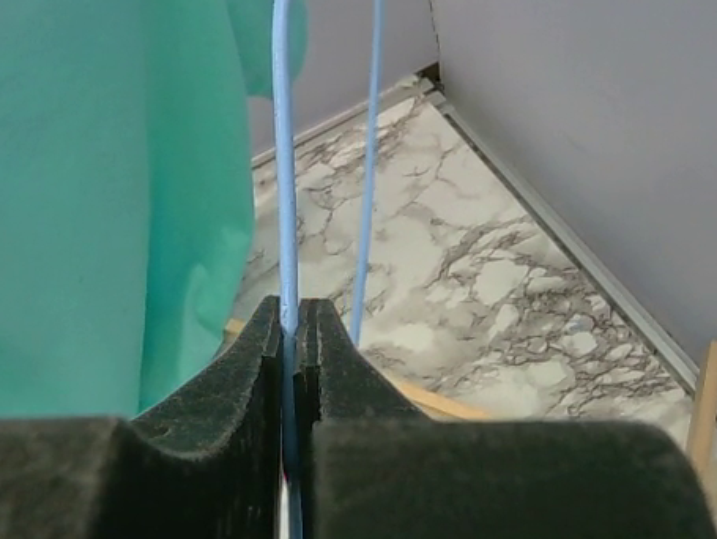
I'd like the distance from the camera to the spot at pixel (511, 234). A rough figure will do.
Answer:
25 inches or so.
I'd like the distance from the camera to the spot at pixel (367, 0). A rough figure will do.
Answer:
27 inches or so.
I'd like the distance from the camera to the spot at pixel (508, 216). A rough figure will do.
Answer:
26 inches or so.
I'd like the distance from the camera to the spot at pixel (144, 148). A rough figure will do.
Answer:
18 inches or so.
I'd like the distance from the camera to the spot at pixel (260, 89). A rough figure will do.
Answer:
20 inches or so.
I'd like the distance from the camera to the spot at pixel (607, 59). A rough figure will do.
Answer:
19 inches or so.
